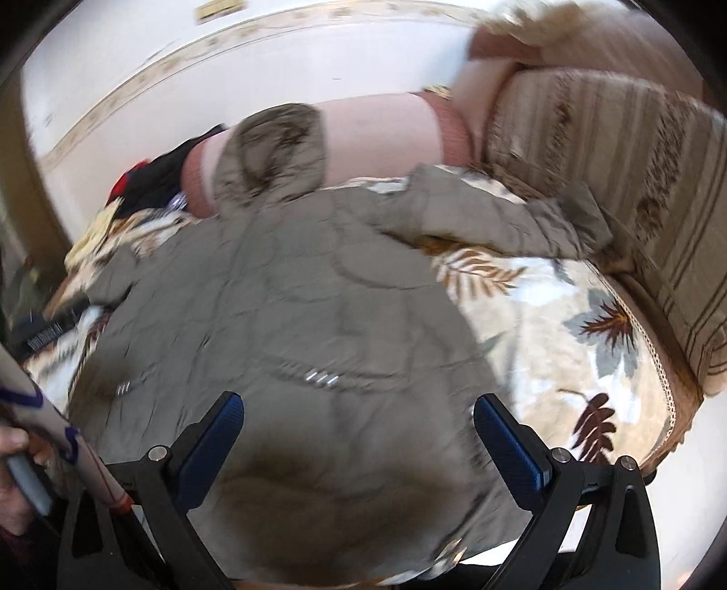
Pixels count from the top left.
i need the depth for the spot at (351,221) approx. 0.359 m
i need the depth for the spot at (505,332) approx. 0.236 m
i need the depth for the spot at (426,393) approx. 0.183 m
i need the depth for the spot at (147,314) approx. 0.289 m
i need the depth for the spot at (323,293) approx. 0.273 m
